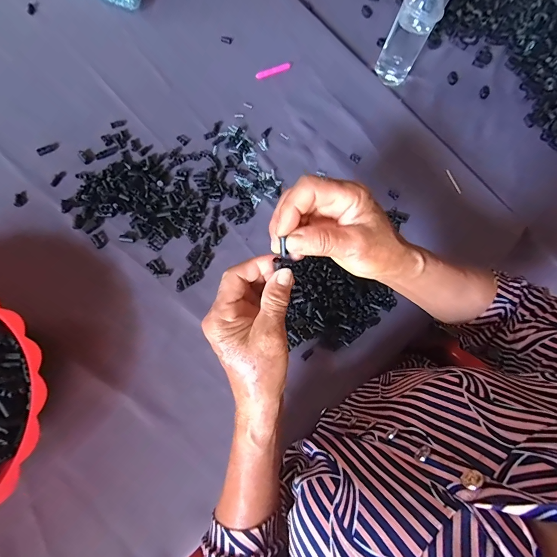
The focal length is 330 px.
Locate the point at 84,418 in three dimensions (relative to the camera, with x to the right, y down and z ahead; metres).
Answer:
(-0.210, 0.152, 0.360)

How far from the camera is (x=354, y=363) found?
1.486 ft

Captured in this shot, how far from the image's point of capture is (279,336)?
242mm

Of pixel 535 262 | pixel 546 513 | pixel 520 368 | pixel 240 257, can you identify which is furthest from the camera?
pixel 535 262

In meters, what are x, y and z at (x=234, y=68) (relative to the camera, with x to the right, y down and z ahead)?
(-0.071, -0.343, 0.543)

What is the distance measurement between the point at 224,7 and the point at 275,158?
0.297m

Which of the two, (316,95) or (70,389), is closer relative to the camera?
(70,389)

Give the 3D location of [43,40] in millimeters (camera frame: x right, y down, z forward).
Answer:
(-359, -365, 507)

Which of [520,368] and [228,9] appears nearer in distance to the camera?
[520,368]

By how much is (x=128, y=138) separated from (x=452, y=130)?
541 millimetres

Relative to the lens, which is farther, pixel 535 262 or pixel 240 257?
pixel 535 262

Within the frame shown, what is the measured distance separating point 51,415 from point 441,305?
1.398ft

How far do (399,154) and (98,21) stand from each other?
52.6cm

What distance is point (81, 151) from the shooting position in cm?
45.5

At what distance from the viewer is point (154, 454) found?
14.45 inches

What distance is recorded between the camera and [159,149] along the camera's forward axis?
18.71 inches

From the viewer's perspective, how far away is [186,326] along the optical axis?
0.411 meters

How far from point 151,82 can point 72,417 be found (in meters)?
0.480

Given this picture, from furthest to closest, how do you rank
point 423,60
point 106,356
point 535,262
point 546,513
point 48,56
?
point 423,60, point 535,262, point 48,56, point 106,356, point 546,513

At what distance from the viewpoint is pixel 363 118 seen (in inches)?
21.58

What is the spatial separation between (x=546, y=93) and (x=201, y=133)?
0.667 metres

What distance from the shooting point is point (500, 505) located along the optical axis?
0.169m

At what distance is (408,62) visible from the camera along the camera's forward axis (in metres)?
0.608
